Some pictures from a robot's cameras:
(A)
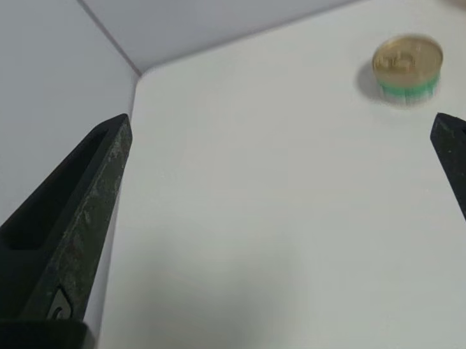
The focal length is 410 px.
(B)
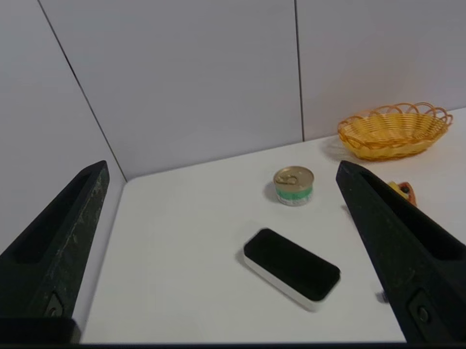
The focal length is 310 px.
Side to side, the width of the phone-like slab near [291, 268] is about 0.063 metres.
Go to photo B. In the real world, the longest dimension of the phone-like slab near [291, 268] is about 0.122 metres.
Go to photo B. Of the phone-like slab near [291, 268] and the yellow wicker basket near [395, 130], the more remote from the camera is the yellow wicker basket.
